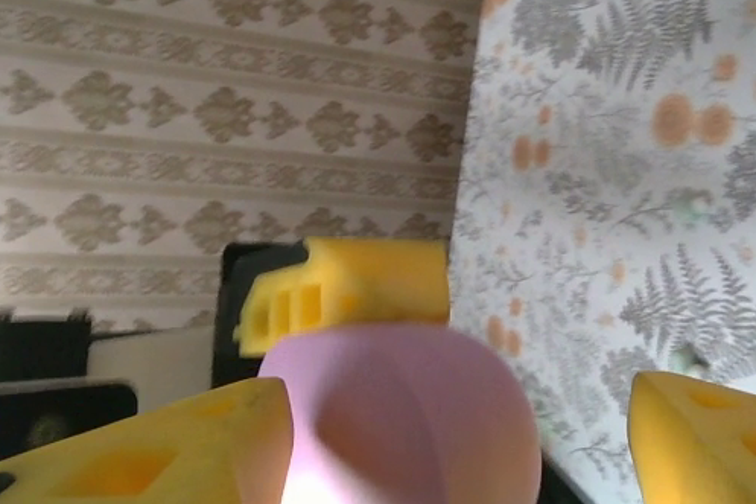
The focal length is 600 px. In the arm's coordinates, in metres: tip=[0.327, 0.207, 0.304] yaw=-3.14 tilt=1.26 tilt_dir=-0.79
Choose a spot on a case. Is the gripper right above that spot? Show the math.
Case: at (403, 419)
Where the gripper would land: (460, 401)
Gap right in the picture ≈ 0.002 m
Gap up in the picture ≈ -0.002 m
Picture right, in the arm's axes = (cos(yaw), sin(yaw)) = (cos(-3.14), sin(-3.14)) = (-1.000, -0.002)
Picture up, in the arm's axes = (-sin(yaw), cos(yaw)) = (0.002, -1.000)
Move = gap right × picture right + gap up × picture up = 0.002 × (-1.000, -0.002) + (-0.002) × (0.002, -1.000) = (-0.002, 0.002) m
Target = tip + move = (0.327, 0.207) + (-0.002, 0.002) = (0.325, 0.209) m
Length of the move = √((-0.002)² + 0.002²) = 0.003 m
Lined up (within 0.02 m)? 0.003 < 0.02, so yes
